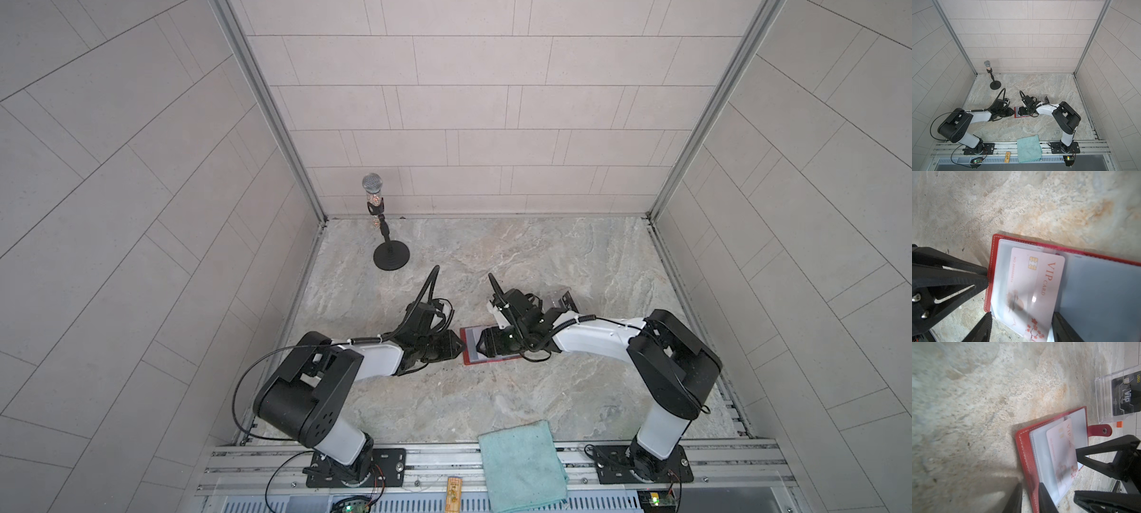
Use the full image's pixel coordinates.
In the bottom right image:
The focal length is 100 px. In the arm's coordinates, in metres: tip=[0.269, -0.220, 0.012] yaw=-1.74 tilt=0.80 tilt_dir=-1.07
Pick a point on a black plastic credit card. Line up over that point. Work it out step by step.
Black plastic credit card: pixel (1129, 393)
Where the gripper would land: (1027, 486)
Offset right in the image ≈ 0.267 m
Offset up in the image ≈ 0.136 m
Image right, in the arm's axes = (cos(yaw), sin(yaw)) = (cos(-1.74), sin(-1.74)) = (-0.168, -0.986)
Image up, in the arm's axes = (-sin(yaw), cos(yaw)) = (0.986, -0.168)
Move = offset right × image right + offset up × image up = 0.267 × (-0.168, -0.986) + 0.136 × (0.986, -0.168) = (0.089, -0.286) m
New position = tip + move = (0.269, -0.220) + (0.089, -0.286) = (0.358, -0.506) m
Length of the move = √(0.089² + (-0.286)²) = 0.300 m
Lined up to begin with (within 0.02 m)? 0.300 ≥ 0.02, so no
